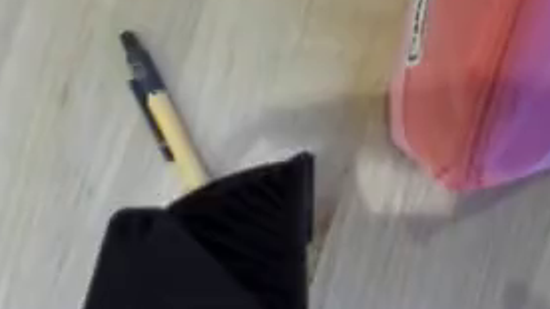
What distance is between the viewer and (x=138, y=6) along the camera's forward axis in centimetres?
35.8

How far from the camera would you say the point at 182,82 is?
35.1cm

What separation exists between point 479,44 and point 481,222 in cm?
11.0

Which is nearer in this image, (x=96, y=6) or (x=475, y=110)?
(x=475, y=110)

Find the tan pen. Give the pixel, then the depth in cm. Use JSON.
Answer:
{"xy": [158, 120], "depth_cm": 34.4}

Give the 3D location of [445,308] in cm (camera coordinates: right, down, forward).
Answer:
(7.5, 6.7, 31.8)

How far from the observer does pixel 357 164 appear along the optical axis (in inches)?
12.97

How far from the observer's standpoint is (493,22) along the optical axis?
0.231m

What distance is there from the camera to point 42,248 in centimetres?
36.3

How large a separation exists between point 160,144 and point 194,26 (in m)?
0.059

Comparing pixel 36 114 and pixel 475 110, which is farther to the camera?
pixel 36 114

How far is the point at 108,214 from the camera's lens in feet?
1.169

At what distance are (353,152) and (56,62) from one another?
0.510 feet

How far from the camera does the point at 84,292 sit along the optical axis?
356 millimetres

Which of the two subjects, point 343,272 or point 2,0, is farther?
point 2,0

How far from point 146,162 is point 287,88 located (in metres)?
0.077

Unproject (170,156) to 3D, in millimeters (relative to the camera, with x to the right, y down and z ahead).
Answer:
(-49, 1, 344)

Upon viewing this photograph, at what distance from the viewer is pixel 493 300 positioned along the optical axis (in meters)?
0.314
